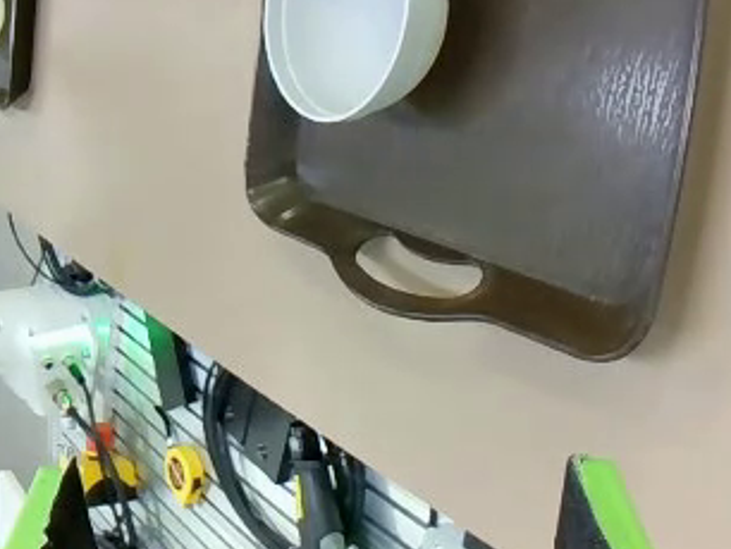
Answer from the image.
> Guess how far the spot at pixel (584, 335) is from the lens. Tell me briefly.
14.0 inches from the camera.
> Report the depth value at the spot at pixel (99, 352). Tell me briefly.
Maybe 43.5 inches.
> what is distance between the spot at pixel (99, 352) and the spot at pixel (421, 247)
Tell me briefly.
Estimated: 30.3 inches.
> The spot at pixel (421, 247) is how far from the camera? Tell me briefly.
17.6 inches, roughly.
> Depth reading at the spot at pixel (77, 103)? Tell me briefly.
About 31.2 inches.
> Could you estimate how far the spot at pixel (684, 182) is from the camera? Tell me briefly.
13.2 inches.
